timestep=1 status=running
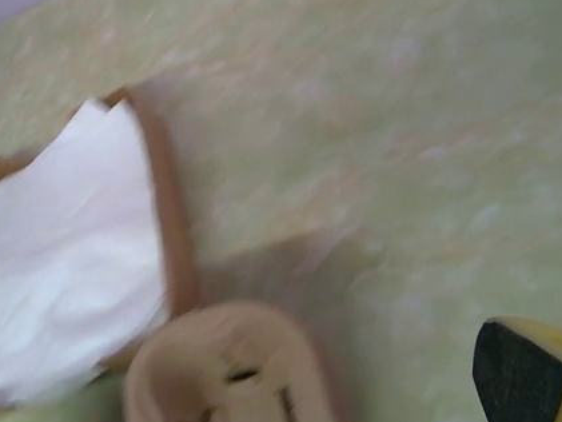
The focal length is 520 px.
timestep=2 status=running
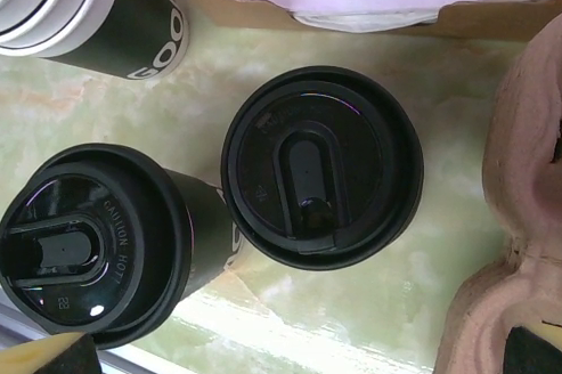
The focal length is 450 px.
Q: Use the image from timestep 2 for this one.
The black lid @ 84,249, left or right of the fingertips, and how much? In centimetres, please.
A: Close to 8.6 cm to the left.
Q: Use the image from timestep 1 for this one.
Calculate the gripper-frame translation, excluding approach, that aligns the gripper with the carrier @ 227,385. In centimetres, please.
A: Adjust 0.8 cm to the right and 17.9 cm down.
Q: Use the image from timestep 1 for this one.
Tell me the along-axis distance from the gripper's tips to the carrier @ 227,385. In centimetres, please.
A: Around 14.4 cm forward.
